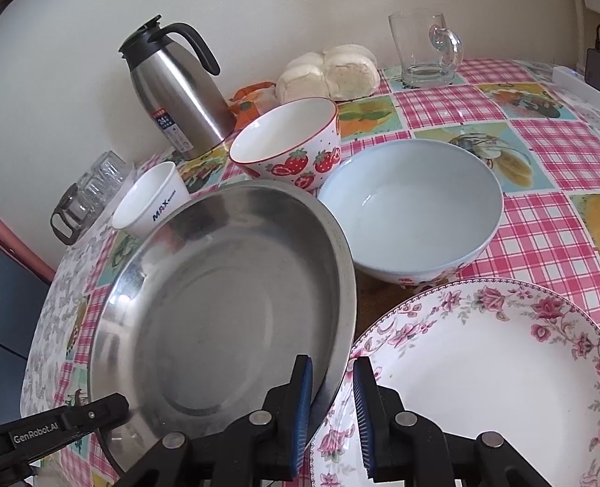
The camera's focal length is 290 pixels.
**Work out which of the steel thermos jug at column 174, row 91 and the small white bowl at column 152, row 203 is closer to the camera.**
the small white bowl

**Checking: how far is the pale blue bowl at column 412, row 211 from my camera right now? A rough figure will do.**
0.19 m

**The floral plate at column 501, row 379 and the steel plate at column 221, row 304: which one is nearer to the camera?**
the floral plate

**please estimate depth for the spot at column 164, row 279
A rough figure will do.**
0.24 m

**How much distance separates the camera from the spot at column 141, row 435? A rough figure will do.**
0.15 m

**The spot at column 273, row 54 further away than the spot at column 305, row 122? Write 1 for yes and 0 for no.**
1

